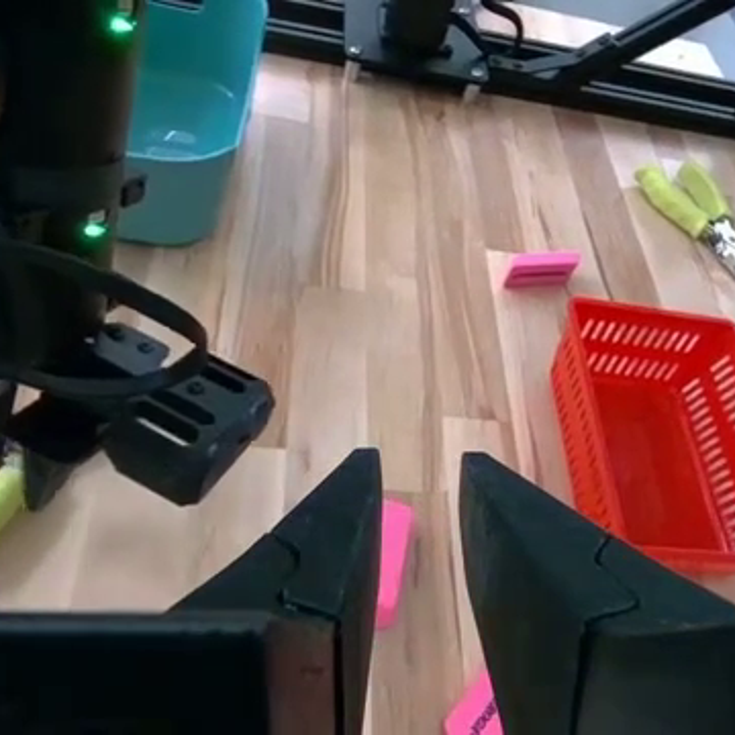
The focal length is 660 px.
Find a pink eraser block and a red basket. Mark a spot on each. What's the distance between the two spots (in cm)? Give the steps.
Pink eraser block: at (399, 513), depth ≈ 33.2 cm
Red basket: at (684, 478), depth ≈ 39.4 cm
Gap in the image plane ≈ 17.4 cm
Depth gap = 39.4 − 33.2 = 6.2 cm
Distance = √(gap in the image plane² + depth gap²) = √(17.4² + 6.2²) = 18.5 cm
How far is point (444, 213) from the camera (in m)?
0.49
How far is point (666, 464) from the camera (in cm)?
39.7
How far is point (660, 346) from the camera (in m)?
0.41
